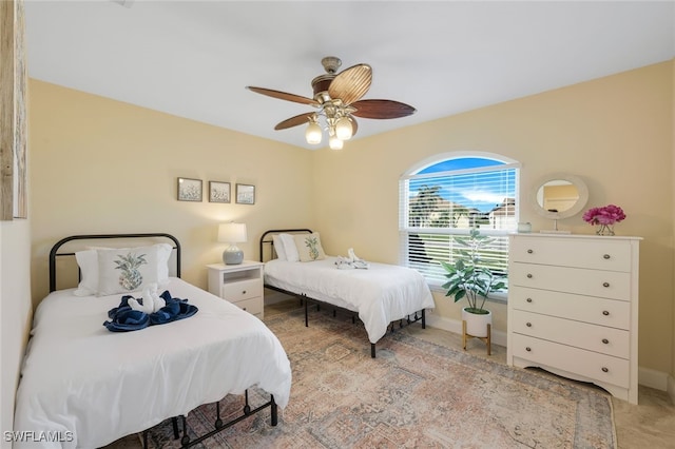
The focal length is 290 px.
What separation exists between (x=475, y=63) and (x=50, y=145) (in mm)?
3800

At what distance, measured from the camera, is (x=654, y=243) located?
7.45 feet

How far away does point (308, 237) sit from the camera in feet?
13.9

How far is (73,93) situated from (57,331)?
2.40 m

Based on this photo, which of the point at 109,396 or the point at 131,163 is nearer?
the point at 109,396

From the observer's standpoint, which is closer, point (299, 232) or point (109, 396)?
point (109, 396)

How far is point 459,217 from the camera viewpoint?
3.42 meters

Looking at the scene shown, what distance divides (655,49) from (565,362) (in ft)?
7.92

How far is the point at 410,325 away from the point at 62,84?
437cm

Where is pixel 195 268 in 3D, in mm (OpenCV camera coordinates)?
(-1786, 551, 3631)

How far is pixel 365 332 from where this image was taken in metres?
3.29

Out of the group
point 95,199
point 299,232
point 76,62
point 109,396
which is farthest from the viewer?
point 299,232

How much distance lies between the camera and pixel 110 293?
245cm

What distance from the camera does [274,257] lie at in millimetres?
4496

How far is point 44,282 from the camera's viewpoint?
267 centimetres

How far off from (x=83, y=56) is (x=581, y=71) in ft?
12.9

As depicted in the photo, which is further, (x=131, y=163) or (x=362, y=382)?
(x=131, y=163)

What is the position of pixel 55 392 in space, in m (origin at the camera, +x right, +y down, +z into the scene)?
(-1.13, 0.67, 1.16)

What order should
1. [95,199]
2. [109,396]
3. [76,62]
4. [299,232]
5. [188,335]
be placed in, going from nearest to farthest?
1. [109,396]
2. [188,335]
3. [76,62]
4. [95,199]
5. [299,232]

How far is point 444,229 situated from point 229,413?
9.38ft

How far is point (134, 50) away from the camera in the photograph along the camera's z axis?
2096 millimetres

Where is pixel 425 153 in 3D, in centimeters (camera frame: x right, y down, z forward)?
(110, -89, 360)

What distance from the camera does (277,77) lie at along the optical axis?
246 centimetres
